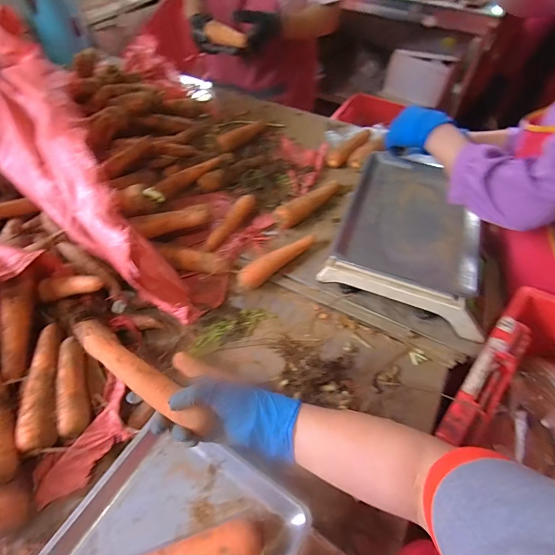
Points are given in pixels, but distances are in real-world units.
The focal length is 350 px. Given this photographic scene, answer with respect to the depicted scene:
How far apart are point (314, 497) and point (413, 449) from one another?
0.246m

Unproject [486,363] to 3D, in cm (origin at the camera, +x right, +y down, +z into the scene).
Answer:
(33.1, 13.6, 54.9)

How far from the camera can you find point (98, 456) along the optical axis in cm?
51.6

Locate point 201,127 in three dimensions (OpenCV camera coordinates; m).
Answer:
(-0.220, -0.436, 1.006)

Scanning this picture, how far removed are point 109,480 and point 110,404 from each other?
0.120 m

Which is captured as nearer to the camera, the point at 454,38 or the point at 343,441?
the point at 343,441

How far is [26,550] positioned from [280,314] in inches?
20.23

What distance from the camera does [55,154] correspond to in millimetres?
659

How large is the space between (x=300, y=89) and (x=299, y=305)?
2.868 ft

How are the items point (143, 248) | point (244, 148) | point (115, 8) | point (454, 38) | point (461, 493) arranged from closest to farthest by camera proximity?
1. point (461, 493)
2. point (143, 248)
3. point (244, 148)
4. point (115, 8)
5. point (454, 38)

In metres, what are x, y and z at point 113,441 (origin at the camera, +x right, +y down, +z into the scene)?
(-0.246, 0.247, 0.522)

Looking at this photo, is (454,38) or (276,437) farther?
(454,38)

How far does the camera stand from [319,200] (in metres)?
0.808

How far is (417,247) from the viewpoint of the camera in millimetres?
641

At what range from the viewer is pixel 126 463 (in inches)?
18.02

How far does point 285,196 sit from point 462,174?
41.1 centimetres

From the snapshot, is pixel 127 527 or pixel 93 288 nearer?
pixel 127 527

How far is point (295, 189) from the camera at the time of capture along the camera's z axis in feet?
2.863

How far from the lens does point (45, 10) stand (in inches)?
44.06

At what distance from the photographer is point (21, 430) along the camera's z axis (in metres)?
0.495

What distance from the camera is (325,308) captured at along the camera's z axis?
2.267 feet

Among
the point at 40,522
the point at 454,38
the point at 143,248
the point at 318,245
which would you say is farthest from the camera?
the point at 454,38

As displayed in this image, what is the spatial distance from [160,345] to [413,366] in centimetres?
46.9
